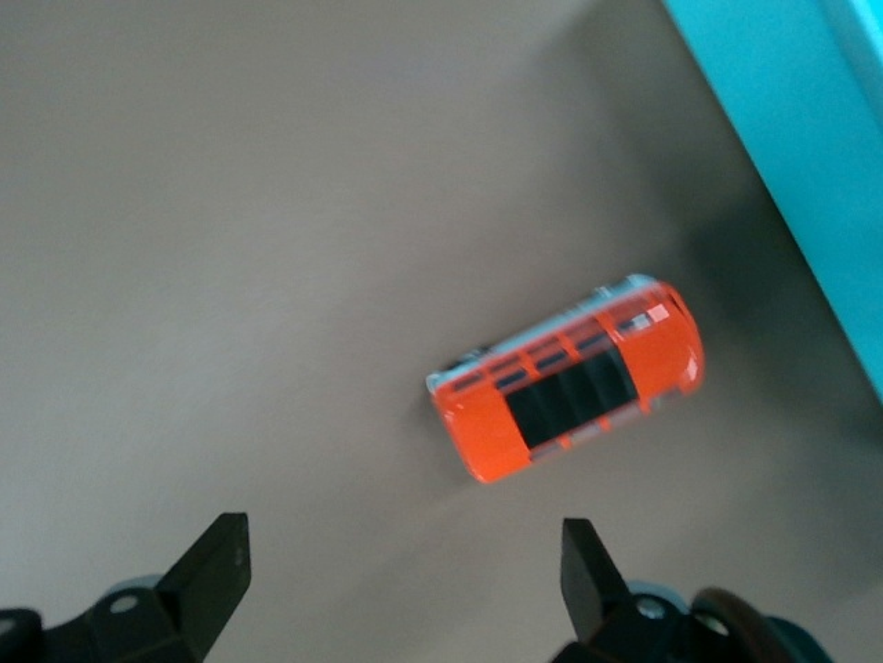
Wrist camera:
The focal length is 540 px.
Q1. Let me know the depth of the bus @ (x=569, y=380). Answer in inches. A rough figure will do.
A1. approximately 9 in

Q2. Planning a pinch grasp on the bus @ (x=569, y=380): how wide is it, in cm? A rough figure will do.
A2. approximately 5 cm

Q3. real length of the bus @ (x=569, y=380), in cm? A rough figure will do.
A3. approximately 11 cm

